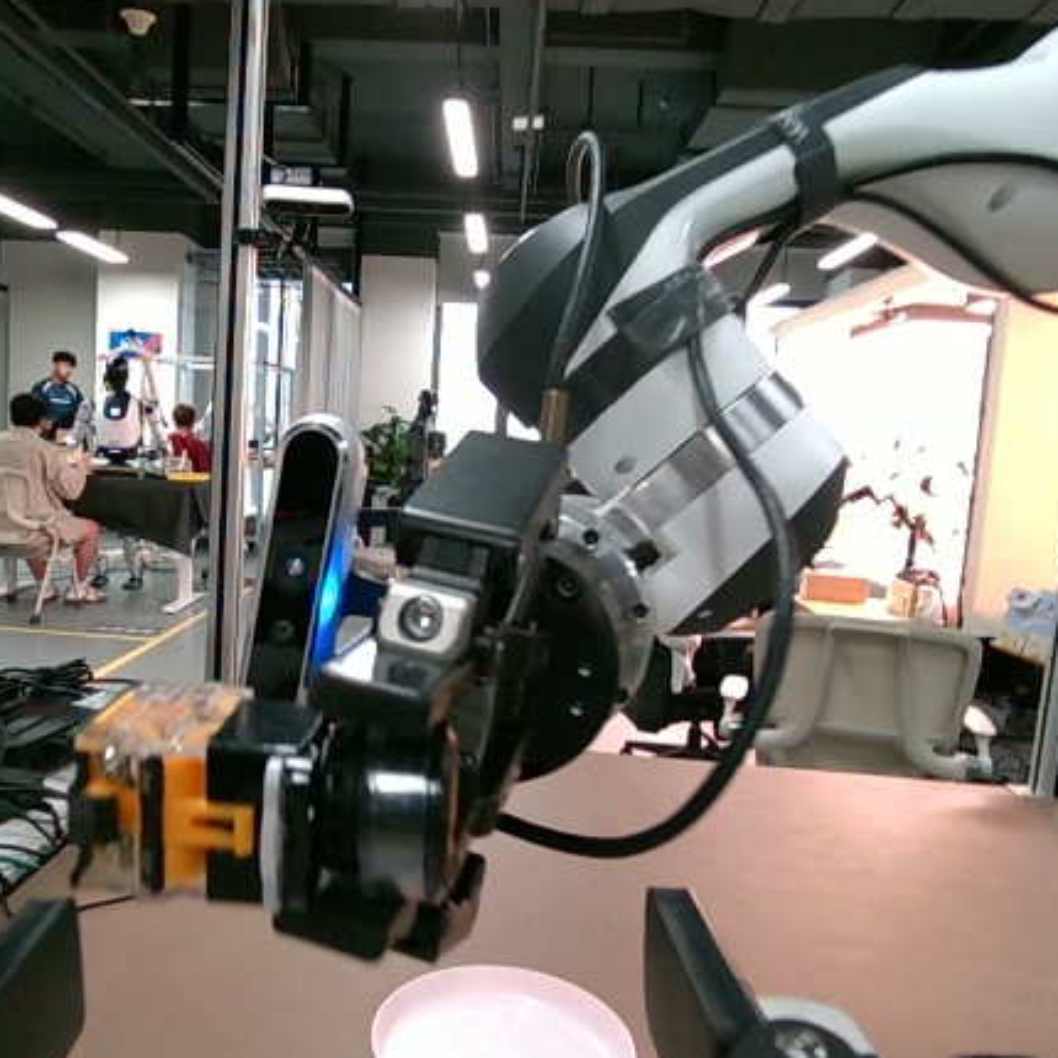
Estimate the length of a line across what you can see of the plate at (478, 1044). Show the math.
Real size ≈ 18.0 cm
Opposite edges: (372, 1046), (633, 1046)
Size in the image = 633 − 372 = 261 px
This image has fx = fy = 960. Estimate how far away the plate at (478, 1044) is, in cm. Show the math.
Distance from the camera = focal length × real size ÷ size in the image = 960 × 18.0 ÷ 261 = 66.2 cm
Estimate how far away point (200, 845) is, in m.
0.23
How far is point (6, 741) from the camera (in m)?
1.22
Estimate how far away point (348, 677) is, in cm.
22.8
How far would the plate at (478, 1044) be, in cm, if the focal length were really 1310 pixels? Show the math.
Distance from the camera = focal length × real size ÷ size in the image = 1310 × 18.0 ÷ 261 = 90.3 cm
